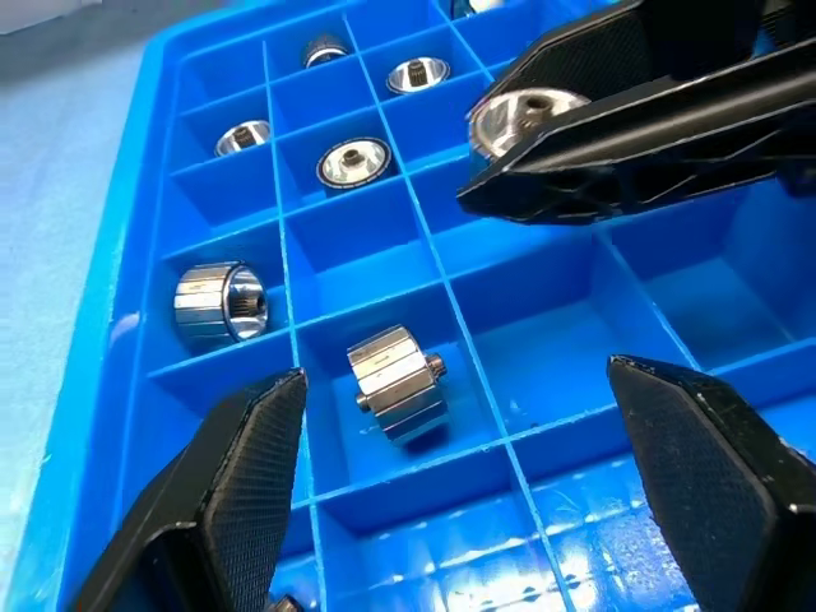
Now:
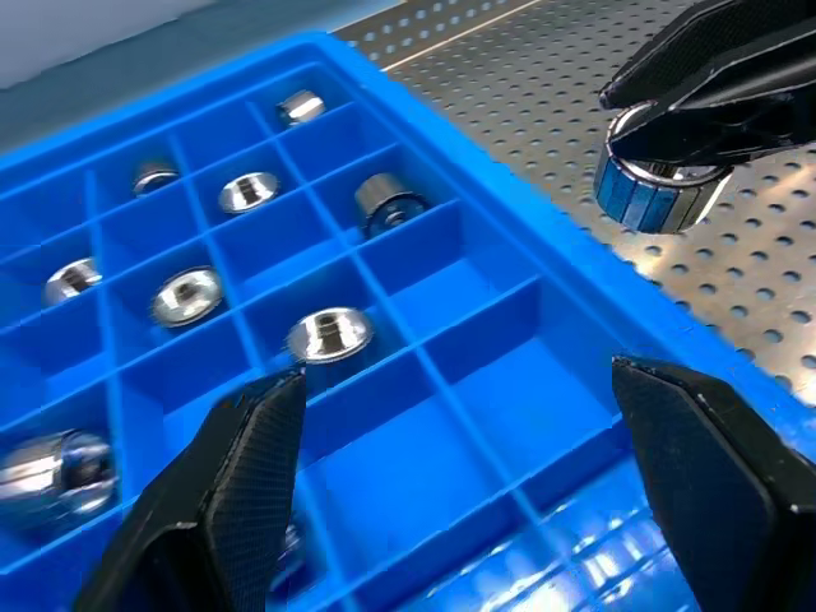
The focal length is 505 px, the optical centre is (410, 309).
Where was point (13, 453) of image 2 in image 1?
[188, 271]
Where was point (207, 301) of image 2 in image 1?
[368, 171]
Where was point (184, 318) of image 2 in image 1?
[346, 181]
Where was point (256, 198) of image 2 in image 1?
[424, 81]
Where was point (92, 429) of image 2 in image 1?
[255, 266]
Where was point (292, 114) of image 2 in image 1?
[471, 2]
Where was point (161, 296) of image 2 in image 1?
[328, 159]
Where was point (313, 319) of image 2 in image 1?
hidden
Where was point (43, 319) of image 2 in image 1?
[216, 165]
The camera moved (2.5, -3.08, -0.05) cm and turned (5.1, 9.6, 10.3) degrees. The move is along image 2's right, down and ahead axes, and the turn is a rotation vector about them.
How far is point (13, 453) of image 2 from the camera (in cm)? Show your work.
Match in image 1: (188, 271)
Lens distortion: too large to triangulate
Estimated depth ~ 17.8 cm
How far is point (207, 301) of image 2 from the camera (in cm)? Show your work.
Match in image 1: (368, 171)
Lens distortion: small
With the camera's turn undone = (368, 171) rotated by (-5.1, -9.6, -10.3) degrees = (262, 232)
Shift in y = 232 - 301 = -69 px
Pixels from centre = 232 - 309 = -77 px
Depth = (focal length * move down - pixels from centre * move ahead) / shift = (505 * (-3.08) - (-77) * (-0.05)) / (-69) = (-1555.4 - 3.85) / (-69) = -1559.25 / (-69) = 22.6 cm
